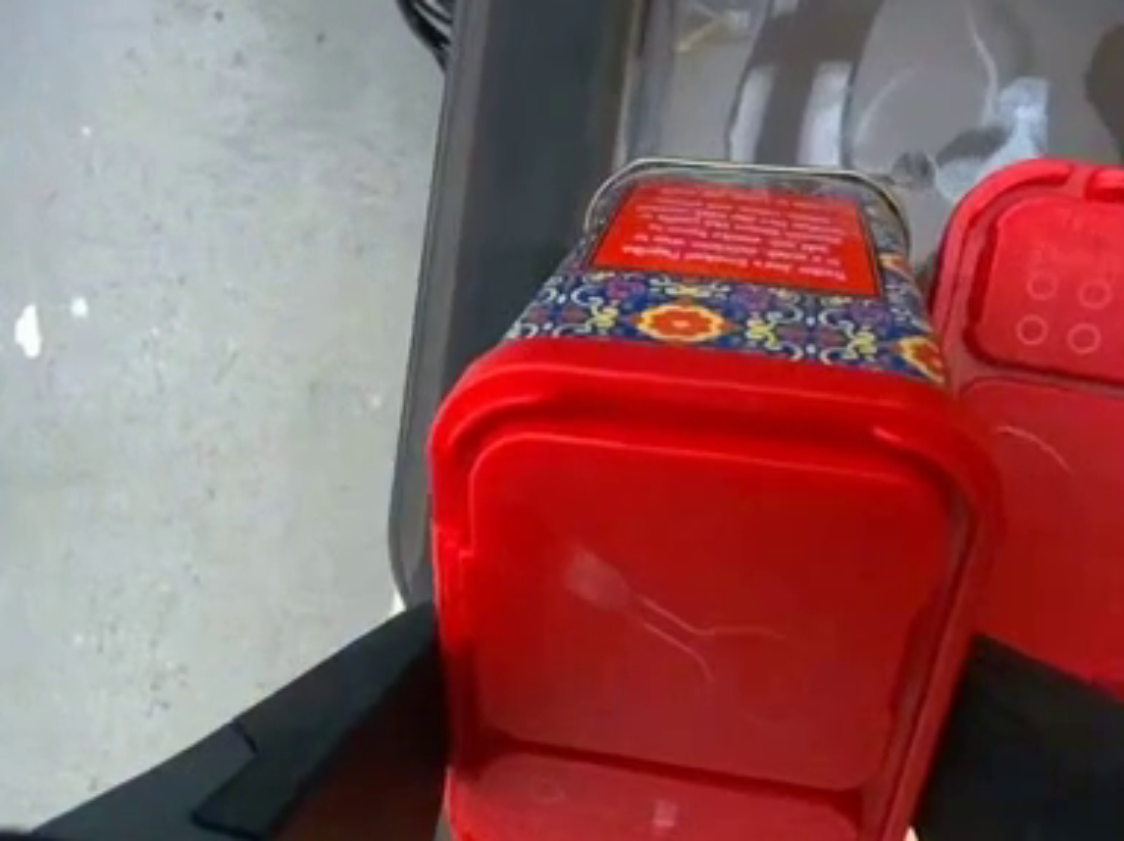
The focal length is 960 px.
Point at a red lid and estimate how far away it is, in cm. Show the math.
Position in the image: (713, 527)
Edges: (440, 609), (958, 665)
Apparent span = sqrt((958 - 440)**2 + (665 - 609)**2) = 521 px
Physical span ~ 4.6 cm
Distance = focal length * physical span / apparent span = 960 * 4.6 / 521 = 8.5 cm
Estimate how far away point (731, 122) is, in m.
0.204
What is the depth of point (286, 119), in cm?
111.6
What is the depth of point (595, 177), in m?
0.204
